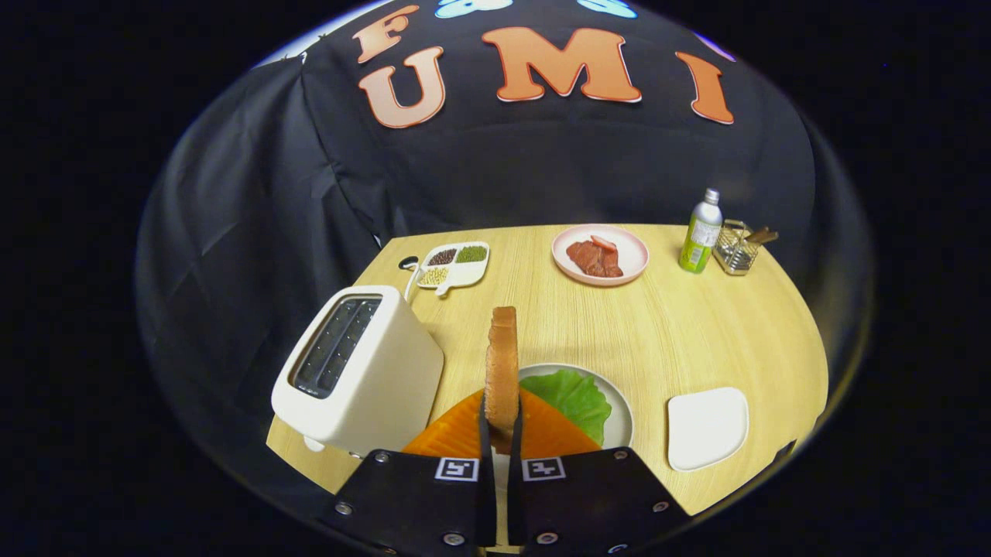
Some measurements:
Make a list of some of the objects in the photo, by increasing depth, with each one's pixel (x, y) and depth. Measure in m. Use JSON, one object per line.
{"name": "white toaster", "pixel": [363, 377], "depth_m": 0.186}
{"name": "round white plate", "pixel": [618, 427], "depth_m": 0.237}
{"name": "green lettuce leaf", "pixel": [575, 394], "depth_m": 0.274}
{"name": "green bottle", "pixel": [706, 220], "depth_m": 0.339}
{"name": "red meat slice", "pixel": [611, 268], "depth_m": 0.465}
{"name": "red meat slice", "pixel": [589, 255], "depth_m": 0.487}
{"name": "pink plate", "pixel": [634, 256], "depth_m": 0.497}
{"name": "white divided tray", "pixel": [464, 274], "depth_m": 0.522}

